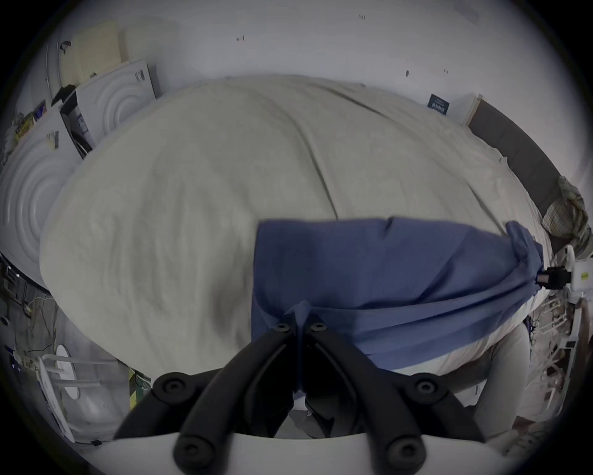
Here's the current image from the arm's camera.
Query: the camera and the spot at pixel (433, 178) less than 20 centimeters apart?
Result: No.
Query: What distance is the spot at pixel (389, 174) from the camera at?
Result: 22.2 centimeters.
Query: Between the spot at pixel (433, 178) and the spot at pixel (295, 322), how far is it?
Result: 31.9 centimeters.
